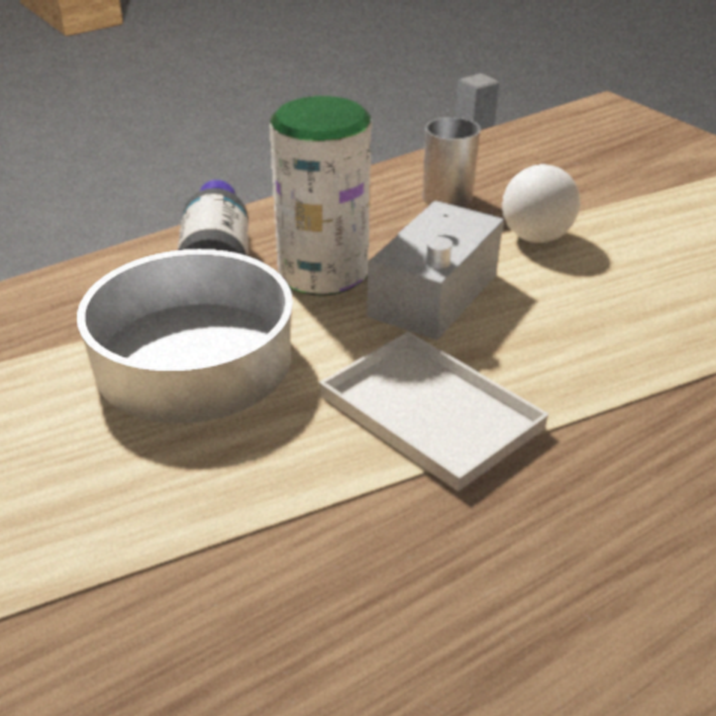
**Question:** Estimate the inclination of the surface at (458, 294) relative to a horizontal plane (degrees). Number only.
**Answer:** 90

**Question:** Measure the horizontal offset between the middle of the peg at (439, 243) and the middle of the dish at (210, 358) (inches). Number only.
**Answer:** 6.5

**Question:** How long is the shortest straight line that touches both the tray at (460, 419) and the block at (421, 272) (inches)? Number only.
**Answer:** 0.6

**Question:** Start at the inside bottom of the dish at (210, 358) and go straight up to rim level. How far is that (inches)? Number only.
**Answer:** 1.6

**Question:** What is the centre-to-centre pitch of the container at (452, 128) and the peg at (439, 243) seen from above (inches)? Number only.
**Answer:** 7.1

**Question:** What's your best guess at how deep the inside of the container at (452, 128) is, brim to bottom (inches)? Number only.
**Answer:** 2.2

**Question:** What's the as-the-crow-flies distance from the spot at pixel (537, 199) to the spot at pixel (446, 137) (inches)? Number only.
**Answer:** 4.9

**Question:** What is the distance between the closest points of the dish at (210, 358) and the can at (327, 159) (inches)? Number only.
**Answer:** 1.3

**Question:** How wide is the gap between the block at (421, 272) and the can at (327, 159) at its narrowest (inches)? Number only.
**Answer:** 0.9

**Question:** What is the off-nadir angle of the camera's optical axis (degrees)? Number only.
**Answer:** 53

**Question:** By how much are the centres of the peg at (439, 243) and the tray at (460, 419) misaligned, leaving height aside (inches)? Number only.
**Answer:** 3.8

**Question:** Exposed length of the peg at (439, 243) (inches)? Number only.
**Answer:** 0.6

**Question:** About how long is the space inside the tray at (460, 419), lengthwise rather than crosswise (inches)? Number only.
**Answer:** 4.3

